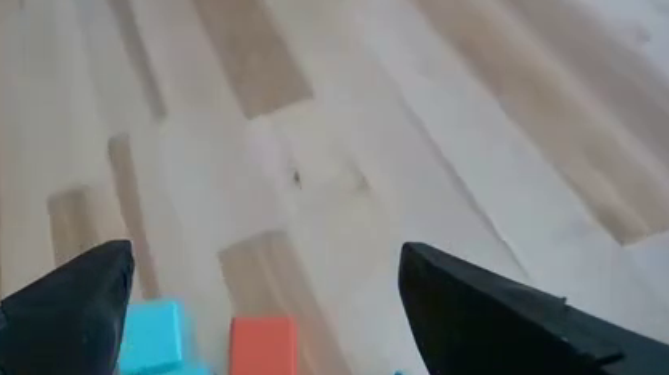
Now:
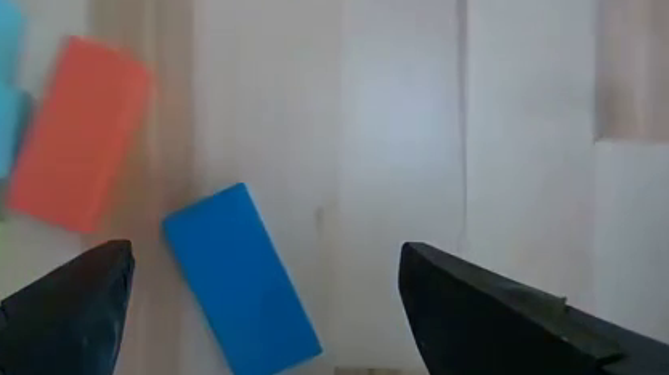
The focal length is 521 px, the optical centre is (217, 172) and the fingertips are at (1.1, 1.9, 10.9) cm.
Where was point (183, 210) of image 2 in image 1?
out of view
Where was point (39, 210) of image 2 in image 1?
out of view
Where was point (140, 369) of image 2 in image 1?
out of view
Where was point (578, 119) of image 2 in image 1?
[599, 237]
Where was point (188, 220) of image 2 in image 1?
out of view
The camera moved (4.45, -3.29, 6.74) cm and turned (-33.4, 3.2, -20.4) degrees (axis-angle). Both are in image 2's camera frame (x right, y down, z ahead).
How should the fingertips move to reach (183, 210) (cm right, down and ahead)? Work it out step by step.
Match in image 1: out of view, so can't triangulate
Depth ≈ 17.1 cm
Right of the camera = (x - centre x) · depth / focal length = (183 - 217) · 17.1 / 521 = -1.1 cm
Down from the camera = (y - centre y) · depth / focal length = (210 - 172) · 17.1 / 521 = 1.2 cm
From the fingertips = (right, down, depth) - fingertips = (-1.1, 1.2, 17.1) - (1.1, 1.9, 10.9) = (-2.2, -0.7, 6.2) cm
If I closed now, would that point be between the fingertips? no
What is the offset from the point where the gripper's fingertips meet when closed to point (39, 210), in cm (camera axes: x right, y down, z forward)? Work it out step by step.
Match in image 1: out of view, so can't triangulate
Depth ≈ 16.5 cm
Right of the camera = (x - centre x) · depth / focal length = (39 - 217) · 16.5 / 521 = -5.6 cm
Down from the camera = (y - centre y) · depth / focal length = (210 - 172) · 16.5 / 521 = 1.2 cm
From the fingertips = (right, down, depth) - fingertips = (-5.6, 1.2, 16.5) - (1.1, 1.9, 10.9) = (-6.7, -0.7, 5.6) cm
If I closed now, would that point be between the fingertips? no
